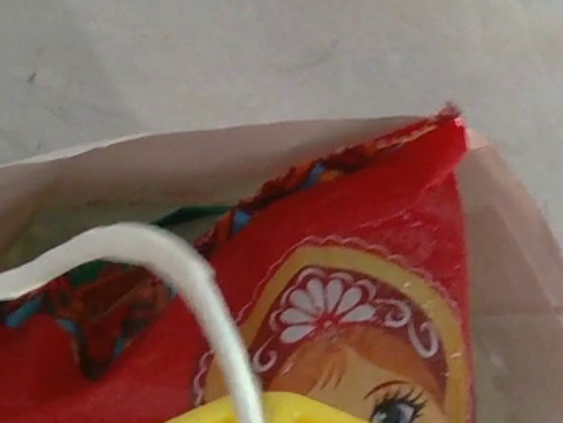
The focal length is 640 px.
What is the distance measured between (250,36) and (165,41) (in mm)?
66

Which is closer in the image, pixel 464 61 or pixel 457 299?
pixel 457 299

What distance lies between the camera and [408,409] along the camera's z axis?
6.16 inches

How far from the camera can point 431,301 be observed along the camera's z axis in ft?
0.542

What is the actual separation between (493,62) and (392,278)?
0.468m

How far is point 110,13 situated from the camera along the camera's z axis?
42.5cm

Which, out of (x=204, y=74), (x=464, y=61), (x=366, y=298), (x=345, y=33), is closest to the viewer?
(x=366, y=298)

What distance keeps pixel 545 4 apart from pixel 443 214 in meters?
0.542

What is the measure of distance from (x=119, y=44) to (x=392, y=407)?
339 millimetres

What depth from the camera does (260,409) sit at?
0.084 meters

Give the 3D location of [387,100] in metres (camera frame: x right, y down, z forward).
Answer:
(0.085, -0.089, 0.513)

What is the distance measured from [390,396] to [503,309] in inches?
3.20

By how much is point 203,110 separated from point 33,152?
0.384ft

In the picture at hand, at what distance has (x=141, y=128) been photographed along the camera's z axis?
0.419 meters

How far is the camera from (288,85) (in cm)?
47.5

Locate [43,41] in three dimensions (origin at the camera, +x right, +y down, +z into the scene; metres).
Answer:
(-0.153, -0.109, 0.401)

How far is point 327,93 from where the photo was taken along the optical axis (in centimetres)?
48.8

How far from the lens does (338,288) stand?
16.3 centimetres

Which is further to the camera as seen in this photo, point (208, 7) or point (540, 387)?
point (208, 7)

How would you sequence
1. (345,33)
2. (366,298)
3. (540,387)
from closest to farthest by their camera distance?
(366,298)
(540,387)
(345,33)

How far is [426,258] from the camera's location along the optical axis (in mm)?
169

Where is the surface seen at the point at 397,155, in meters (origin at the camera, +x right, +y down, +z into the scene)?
(0.032, -0.016, 0.181)

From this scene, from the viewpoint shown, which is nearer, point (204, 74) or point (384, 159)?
point (384, 159)
